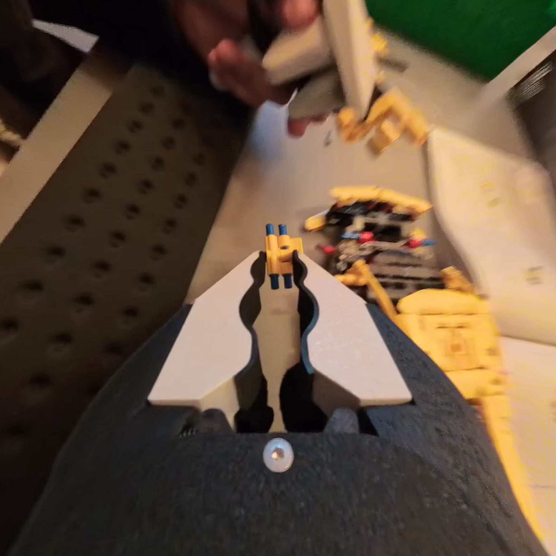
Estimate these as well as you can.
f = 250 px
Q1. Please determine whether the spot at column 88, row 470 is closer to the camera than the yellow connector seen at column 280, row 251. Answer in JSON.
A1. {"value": true}

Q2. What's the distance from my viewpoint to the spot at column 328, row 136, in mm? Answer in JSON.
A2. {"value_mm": 271}

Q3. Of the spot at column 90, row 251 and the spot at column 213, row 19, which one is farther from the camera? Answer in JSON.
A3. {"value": "spot at column 213, row 19"}

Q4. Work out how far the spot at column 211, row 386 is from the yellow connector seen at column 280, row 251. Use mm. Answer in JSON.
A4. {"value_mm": 93}

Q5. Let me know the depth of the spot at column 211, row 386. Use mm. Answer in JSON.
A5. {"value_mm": 66}

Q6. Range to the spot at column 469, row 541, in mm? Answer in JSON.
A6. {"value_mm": 39}

